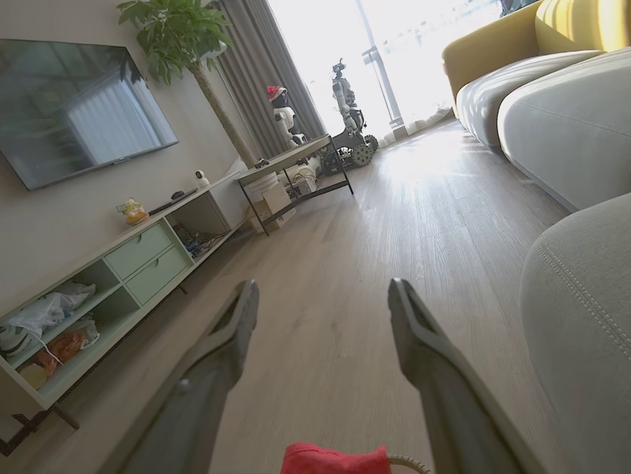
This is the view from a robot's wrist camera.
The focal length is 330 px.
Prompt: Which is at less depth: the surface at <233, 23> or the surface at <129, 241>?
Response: surface at <129, 241>

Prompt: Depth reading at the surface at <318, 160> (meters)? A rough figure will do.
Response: 3.5

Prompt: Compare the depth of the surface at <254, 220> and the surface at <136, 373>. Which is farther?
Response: surface at <254, 220>

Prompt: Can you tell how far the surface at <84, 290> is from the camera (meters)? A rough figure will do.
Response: 1.4

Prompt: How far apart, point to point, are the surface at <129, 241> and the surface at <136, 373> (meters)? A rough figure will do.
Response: 0.6

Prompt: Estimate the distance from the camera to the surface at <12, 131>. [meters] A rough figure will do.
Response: 1.5

